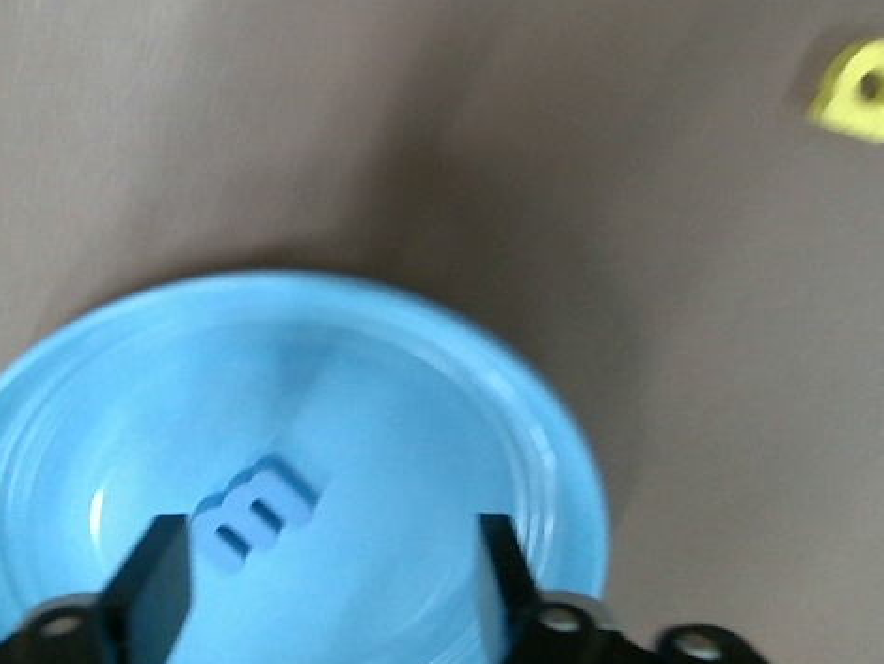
1. how far is the round mid-blue plate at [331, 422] off the gripper centerline, left or right? Answer in centimeters. Format: JSON Use signs: + is right.
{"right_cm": -0.4}
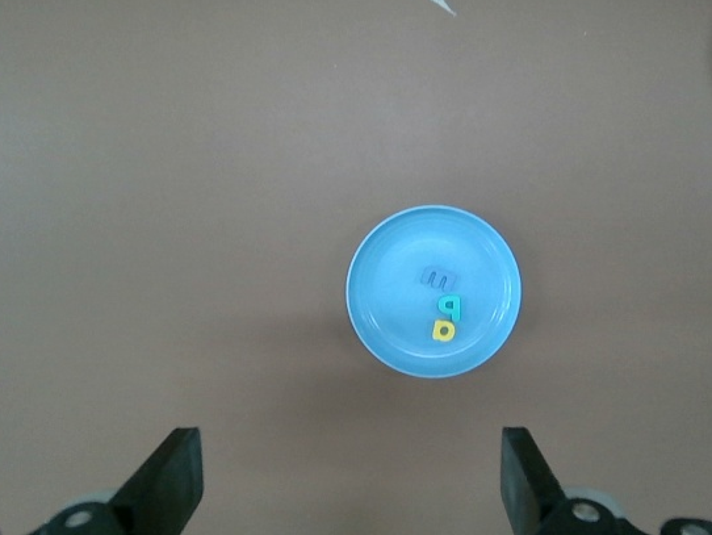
2. how far is the round mid-blue plate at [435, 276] off the gripper centerline, left or right? Answer in centimeters. Format: JSON Use signs: + is right.
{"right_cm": 6.8}
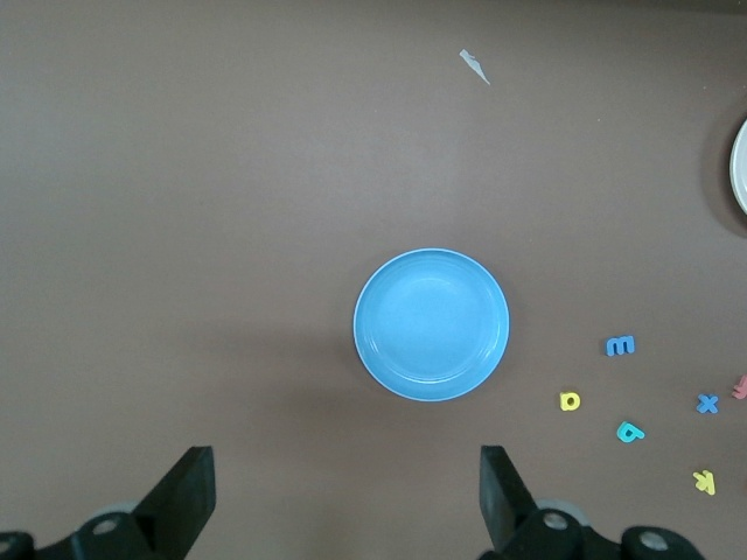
3. how far is the round mid-blue plate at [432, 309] off the gripper centerline, left or right? Answer in centimeters. Format: JSON Use signs: + is right.
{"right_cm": 8.1}
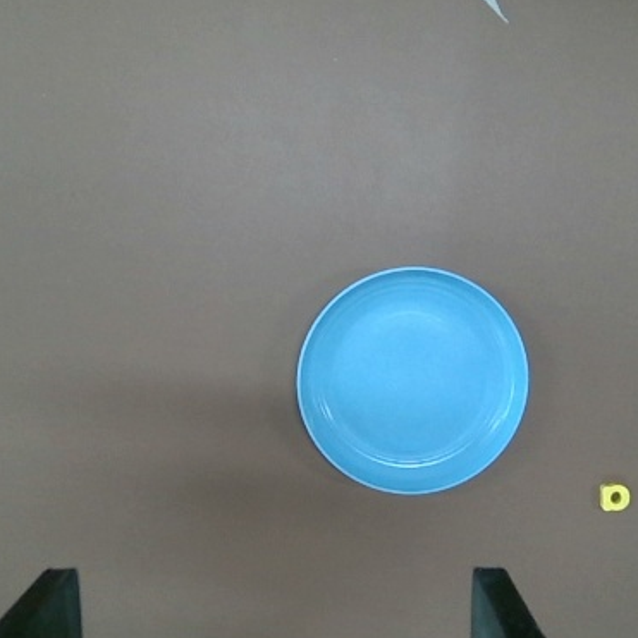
4. how far is the round mid-blue plate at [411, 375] off the gripper centerline, left or right? Answer in centimeters. Format: JSON Count right as positive.
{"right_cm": 9.0}
